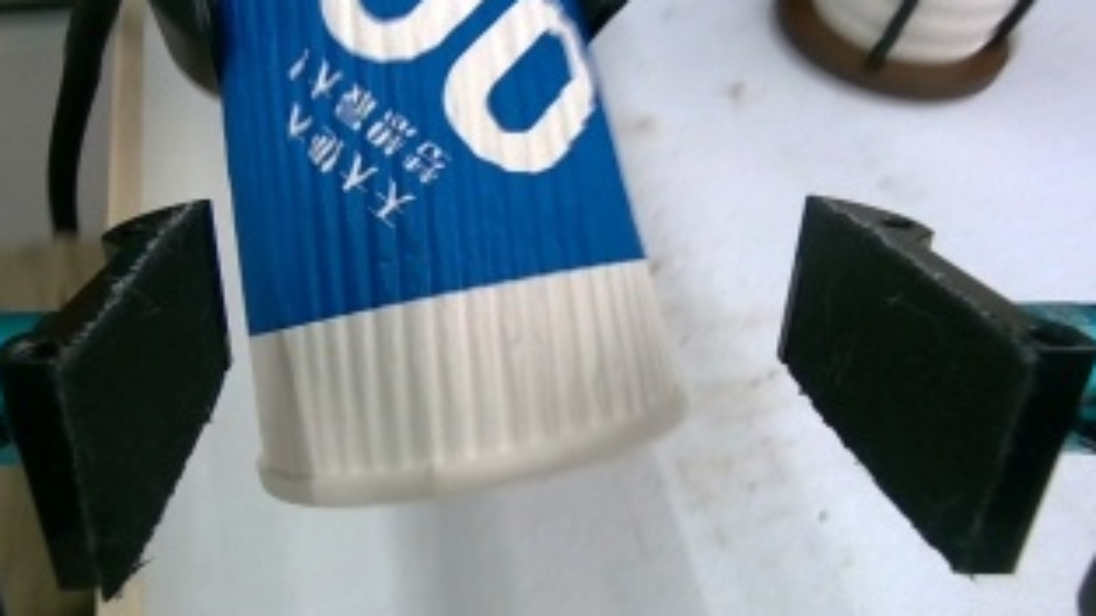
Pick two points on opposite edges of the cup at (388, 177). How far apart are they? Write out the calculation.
Real span ≈ 5.6 cm
Edge pixels: (231, 194), (614, 153)
Apparent span = √((614 − 231)² + (194 − 153)²) = 385 px
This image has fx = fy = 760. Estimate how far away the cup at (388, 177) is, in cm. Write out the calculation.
Depth = focal length × real span / apparent span = 760 × 5.6 / 385 = 11.1 cm
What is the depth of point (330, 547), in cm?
22.0
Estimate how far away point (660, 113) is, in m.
0.331
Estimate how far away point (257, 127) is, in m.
0.113
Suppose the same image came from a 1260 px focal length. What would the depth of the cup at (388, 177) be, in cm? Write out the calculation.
Depth = focal length × real span / apparent span = 1260 × 5.6 / 385 = 18.3 cm
